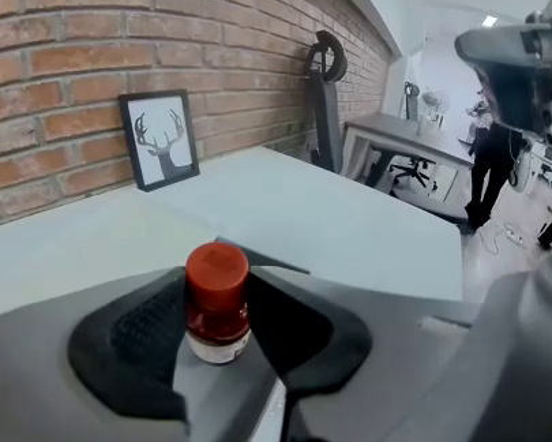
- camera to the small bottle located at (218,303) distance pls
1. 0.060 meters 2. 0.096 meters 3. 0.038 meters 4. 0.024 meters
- 2.
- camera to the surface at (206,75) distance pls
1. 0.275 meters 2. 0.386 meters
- 2.
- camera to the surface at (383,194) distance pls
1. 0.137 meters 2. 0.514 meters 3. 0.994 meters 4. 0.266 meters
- 2.
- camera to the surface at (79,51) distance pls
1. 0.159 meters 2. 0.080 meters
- 1.
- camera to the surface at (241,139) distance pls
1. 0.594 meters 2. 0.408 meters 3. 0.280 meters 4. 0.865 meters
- 1.
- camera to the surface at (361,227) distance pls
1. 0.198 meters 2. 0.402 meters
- 2.
